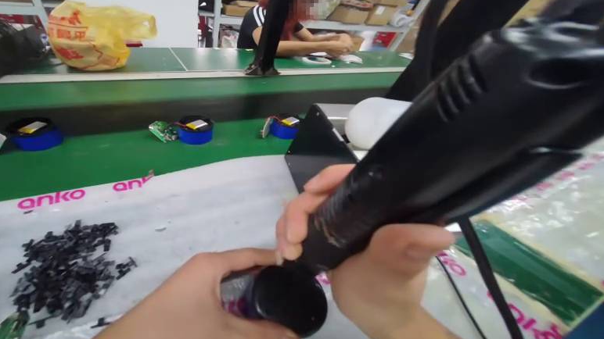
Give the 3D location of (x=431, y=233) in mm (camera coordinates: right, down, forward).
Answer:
(40, 26, 100)

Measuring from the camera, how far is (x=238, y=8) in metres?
1.441

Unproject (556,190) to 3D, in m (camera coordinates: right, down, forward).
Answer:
(0.408, 0.036, 0.547)

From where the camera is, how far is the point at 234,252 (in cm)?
20.7

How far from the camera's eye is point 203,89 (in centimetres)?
60.8

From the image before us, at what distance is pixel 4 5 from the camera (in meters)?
0.743

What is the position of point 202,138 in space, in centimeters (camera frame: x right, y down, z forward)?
(-16.8, -6.7, 38.8)

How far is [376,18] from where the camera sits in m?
2.279

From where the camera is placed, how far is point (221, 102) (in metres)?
0.639

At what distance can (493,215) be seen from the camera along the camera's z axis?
460 mm

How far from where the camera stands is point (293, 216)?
15.6cm

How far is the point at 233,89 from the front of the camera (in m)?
0.651
